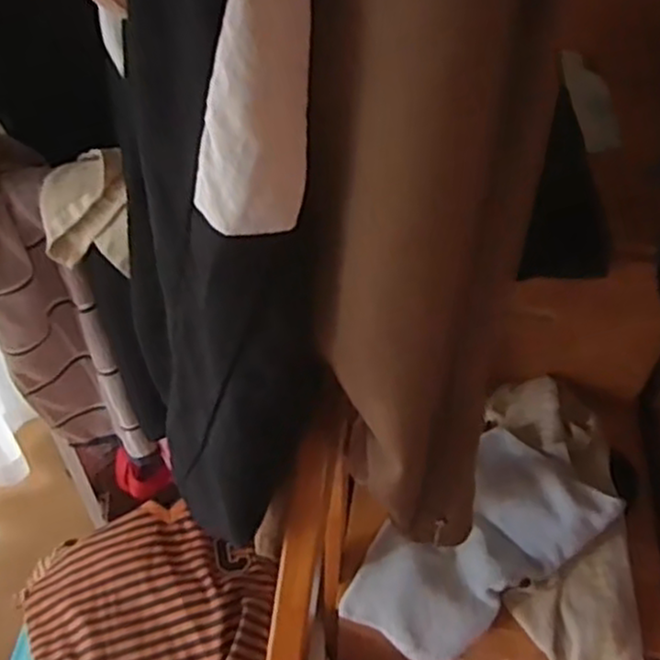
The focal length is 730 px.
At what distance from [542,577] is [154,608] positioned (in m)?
0.470

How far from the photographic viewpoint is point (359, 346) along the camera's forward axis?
35.8 centimetres

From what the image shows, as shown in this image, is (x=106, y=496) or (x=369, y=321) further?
(x=106, y=496)

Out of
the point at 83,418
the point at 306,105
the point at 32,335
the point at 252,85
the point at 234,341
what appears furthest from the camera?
the point at 83,418

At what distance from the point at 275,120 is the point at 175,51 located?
4.4 centimetres

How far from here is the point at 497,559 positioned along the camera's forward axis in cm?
85.5

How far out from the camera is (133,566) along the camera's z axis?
0.913 meters

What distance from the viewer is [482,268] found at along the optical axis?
36.0 cm

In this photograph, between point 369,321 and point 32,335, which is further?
point 32,335

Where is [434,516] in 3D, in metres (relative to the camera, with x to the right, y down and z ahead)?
(0.073, 0.130, 0.502)

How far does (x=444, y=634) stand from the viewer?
82.6cm

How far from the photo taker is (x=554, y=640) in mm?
825

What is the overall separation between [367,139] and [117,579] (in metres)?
0.781

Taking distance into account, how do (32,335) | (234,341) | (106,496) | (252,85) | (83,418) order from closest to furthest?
(252,85)
(234,341)
(32,335)
(83,418)
(106,496)

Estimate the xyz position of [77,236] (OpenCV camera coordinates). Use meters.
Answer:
(-0.233, -0.086, 0.691)

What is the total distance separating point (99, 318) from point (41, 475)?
3.111 ft

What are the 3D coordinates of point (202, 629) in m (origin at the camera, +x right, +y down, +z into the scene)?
(-0.154, 0.360, 0.867)

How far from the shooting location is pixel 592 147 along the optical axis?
955 mm

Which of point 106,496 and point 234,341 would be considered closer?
point 234,341

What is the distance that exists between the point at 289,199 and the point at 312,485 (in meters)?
0.245

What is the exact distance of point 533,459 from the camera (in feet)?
3.008

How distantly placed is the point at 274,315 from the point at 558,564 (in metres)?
0.657

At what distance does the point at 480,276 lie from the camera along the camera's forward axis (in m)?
0.363
